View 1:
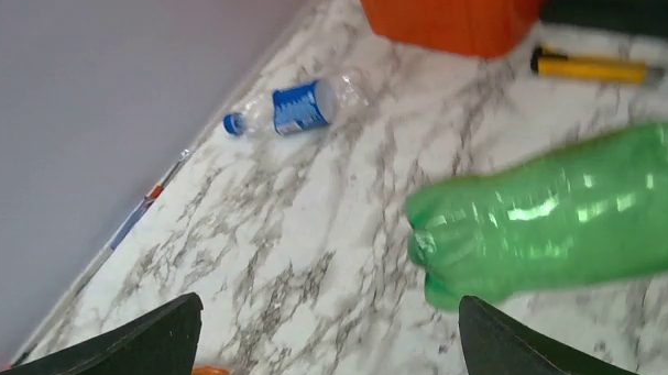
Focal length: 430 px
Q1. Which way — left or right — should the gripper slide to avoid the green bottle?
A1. left

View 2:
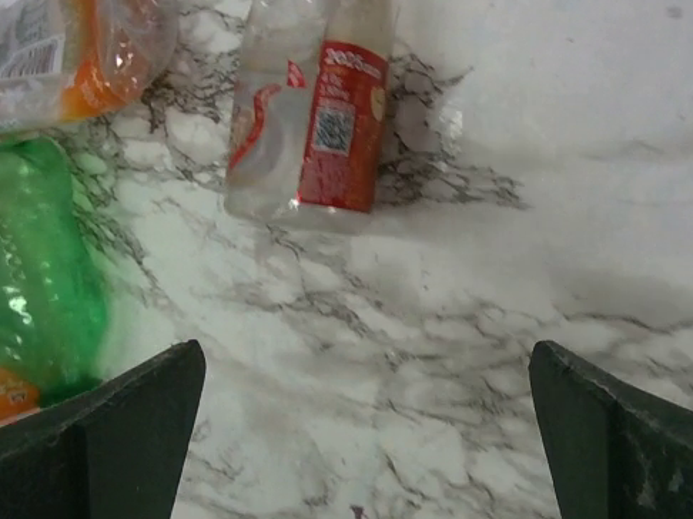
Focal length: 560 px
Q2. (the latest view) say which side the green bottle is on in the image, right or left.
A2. left

